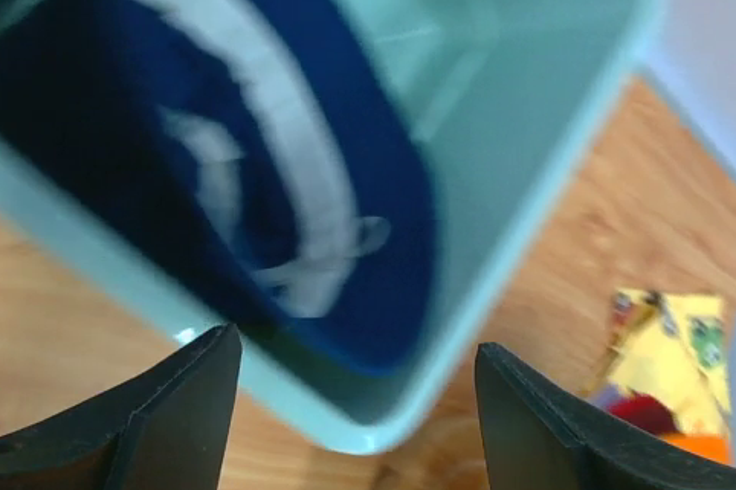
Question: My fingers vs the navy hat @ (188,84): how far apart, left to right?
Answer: left 92 millimetres

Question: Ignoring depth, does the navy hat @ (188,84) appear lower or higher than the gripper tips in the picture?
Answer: higher

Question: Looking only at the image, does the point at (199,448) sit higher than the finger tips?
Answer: no

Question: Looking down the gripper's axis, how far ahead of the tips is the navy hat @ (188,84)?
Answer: ~189 millimetres

